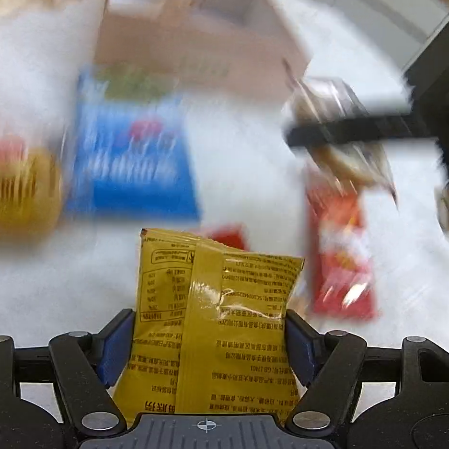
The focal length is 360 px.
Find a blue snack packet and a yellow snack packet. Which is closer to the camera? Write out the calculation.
Blue snack packet: pixel (131, 150), depth: about 24.2 cm
Yellow snack packet: pixel (234, 369), depth: about 11.6 cm
Comparison: 11.6 < 24.2
Answer: yellow snack packet
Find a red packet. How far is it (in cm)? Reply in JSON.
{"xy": [341, 260], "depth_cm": 27.3}
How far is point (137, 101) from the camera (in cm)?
26.6
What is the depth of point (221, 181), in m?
0.278
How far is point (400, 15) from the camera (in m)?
1.109
